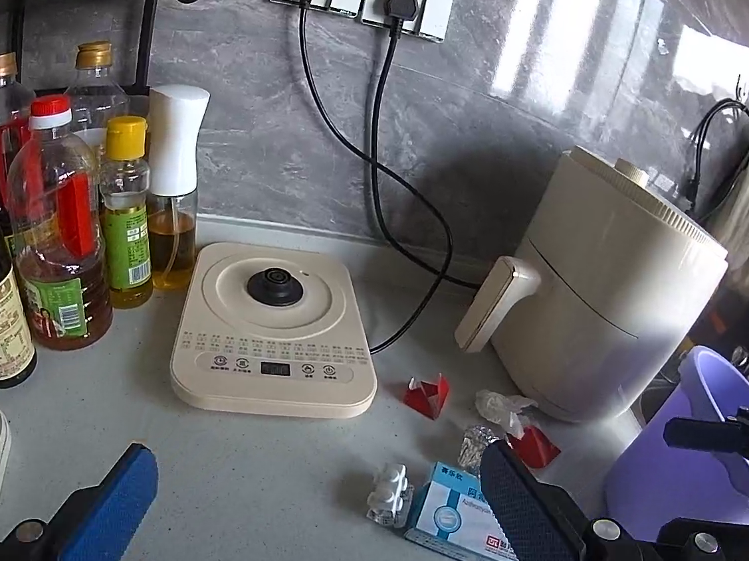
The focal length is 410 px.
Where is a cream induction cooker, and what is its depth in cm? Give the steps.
Pixel: (270, 336)
Edges: (180, 322), (365, 338)
Size in pixels = √((365 − 180)² + (338 − 322)²) = 186 px
True size ≈ 16.8 cm
Depth = focal length × true size ÷ size in pixels = 410 × 16.8 ÷ 186 = 37.0 cm
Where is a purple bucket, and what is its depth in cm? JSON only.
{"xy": [650, 492], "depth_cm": 24.5}
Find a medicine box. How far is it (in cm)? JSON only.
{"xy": [451, 520], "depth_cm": 25.7}
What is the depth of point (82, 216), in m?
0.262
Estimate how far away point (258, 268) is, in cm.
43.1
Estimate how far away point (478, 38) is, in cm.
32.5
